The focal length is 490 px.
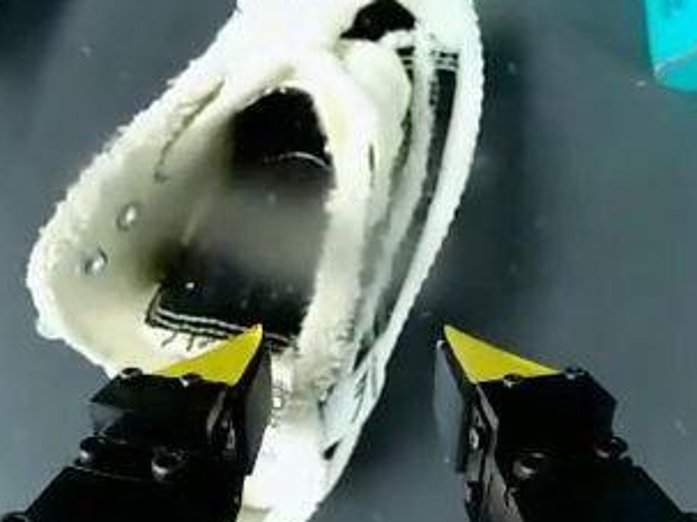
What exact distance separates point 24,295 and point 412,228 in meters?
0.22

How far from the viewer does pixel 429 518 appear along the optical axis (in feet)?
0.68

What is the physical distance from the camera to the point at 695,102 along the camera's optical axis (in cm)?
17.0

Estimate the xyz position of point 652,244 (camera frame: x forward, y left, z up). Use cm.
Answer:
(18.1, -13.0, 0.1)

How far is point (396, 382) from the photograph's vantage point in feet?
0.66

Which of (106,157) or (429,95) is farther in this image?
(429,95)

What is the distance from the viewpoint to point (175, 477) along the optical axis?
2.77 inches

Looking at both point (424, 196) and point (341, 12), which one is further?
point (424, 196)

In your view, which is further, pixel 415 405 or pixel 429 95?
pixel 415 405

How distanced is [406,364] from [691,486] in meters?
0.17

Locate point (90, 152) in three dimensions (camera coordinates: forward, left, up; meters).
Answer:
(0.217, 0.130, 0.049)

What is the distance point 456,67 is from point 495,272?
0.09 metres

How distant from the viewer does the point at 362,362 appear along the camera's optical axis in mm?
141

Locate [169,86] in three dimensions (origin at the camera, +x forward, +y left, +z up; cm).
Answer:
(20.7, 8.5, 7.9)

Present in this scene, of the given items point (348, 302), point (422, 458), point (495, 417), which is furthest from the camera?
point (422, 458)

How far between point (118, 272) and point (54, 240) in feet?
0.07

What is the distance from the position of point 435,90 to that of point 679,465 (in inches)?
8.55

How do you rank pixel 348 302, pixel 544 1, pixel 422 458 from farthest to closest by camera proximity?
pixel 422 458 → pixel 544 1 → pixel 348 302

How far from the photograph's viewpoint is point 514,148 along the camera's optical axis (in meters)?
0.19

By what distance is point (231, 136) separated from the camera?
0.444 ft

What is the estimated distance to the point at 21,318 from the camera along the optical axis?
23.3cm

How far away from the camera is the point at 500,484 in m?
0.07

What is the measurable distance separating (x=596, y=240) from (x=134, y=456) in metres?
0.18
